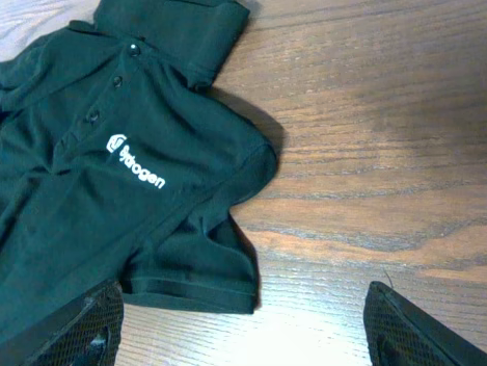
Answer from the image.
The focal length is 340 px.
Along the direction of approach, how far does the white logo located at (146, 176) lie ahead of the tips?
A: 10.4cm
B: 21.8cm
B: 21.8cm
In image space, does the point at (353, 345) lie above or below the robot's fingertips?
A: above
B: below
B: below
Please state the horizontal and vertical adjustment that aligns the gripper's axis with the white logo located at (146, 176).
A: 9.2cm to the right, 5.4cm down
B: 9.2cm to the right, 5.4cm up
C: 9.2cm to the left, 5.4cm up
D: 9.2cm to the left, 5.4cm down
D: 9.2cm to the left, 5.4cm down
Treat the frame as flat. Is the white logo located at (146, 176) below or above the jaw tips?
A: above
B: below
A: above
